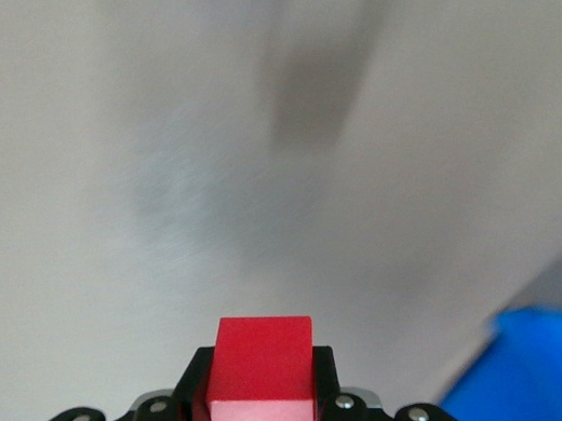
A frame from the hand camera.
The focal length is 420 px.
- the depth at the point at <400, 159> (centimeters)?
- Approximately 25.4cm.
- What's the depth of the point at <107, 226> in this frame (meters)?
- Close to 0.271m.
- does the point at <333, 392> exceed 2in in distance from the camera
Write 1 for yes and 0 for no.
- 1
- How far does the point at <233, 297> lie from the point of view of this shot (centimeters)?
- Close to 31.3cm.
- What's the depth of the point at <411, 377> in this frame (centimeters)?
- 38.3cm or so.
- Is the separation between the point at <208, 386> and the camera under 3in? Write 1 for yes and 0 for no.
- 0
